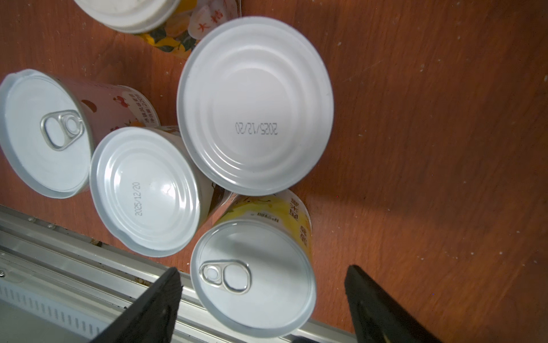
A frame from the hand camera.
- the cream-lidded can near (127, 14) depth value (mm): 80
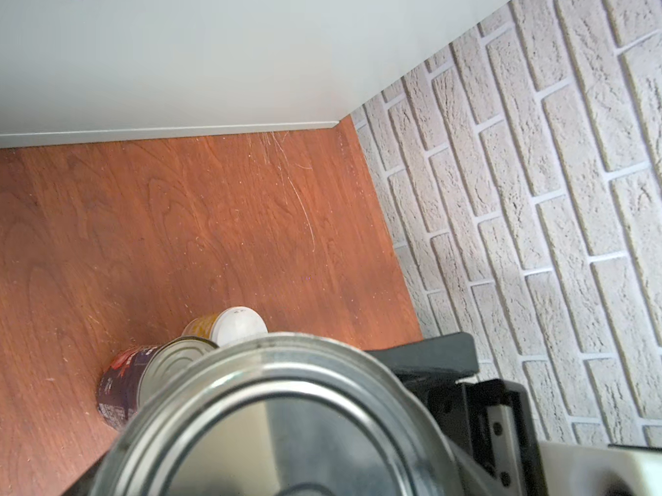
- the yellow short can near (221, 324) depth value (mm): 285
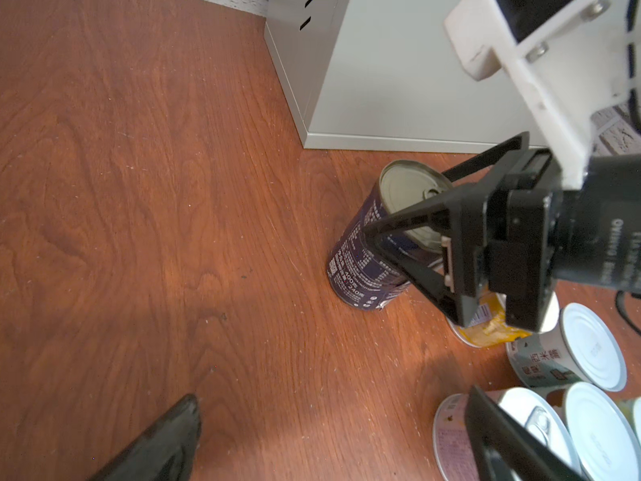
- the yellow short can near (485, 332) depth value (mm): 239
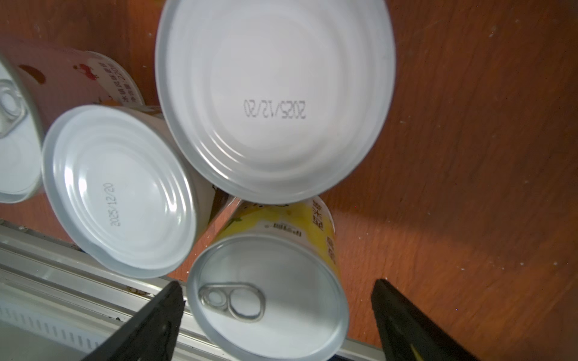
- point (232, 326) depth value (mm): 102
